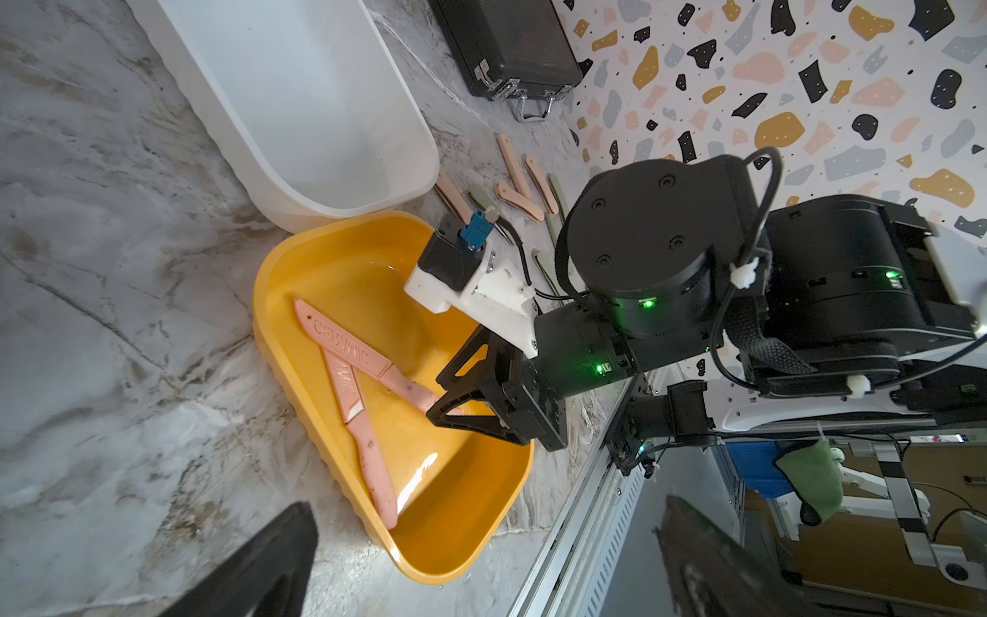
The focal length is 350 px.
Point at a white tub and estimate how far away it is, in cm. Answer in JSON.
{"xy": [286, 73], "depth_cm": 30.3}
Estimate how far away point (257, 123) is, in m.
0.277
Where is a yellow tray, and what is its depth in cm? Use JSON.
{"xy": [344, 266], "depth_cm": 29.5}
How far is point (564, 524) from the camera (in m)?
0.421
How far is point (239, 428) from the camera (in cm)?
22.5
